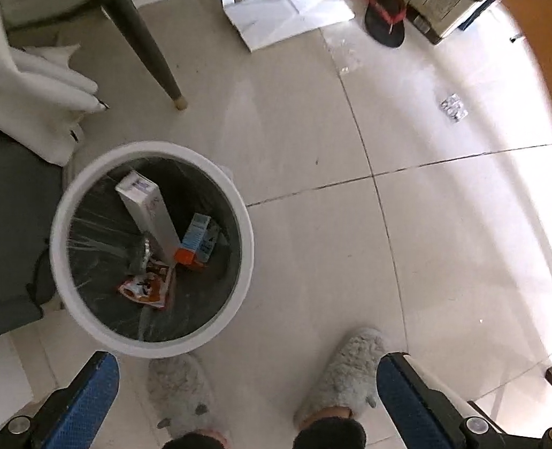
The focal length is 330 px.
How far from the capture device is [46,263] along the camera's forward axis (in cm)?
53.9

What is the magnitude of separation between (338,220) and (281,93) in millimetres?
278

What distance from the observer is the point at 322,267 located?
0.624 metres

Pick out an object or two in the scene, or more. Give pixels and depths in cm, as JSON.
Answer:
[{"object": "black sandal", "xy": [386, 15], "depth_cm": 61.2}, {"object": "orange wrapper", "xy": [148, 288], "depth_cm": 49.6}]

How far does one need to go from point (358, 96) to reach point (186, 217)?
0.426m

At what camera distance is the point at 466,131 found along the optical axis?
0.647m

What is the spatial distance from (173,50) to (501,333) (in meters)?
1.009

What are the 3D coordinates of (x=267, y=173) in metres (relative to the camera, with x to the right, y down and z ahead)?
(-0.016, -0.097, 0.624)

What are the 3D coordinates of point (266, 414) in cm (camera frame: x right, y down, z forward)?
(-1.3, 39.8, 60.9)

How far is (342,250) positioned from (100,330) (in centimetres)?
45.2

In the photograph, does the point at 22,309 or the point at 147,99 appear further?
the point at 147,99

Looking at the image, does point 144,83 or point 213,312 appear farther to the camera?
point 144,83

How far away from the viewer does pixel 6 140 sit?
0.404 metres

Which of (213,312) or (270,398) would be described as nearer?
(213,312)

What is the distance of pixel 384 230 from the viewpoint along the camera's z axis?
632 mm

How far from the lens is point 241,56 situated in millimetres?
628

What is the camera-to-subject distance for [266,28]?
611 mm

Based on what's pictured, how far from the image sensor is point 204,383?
1.897 feet
